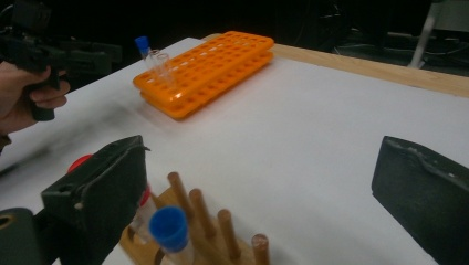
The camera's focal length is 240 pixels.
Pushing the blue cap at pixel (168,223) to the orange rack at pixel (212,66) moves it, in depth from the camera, farther
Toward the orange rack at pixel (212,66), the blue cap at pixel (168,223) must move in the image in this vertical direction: up.
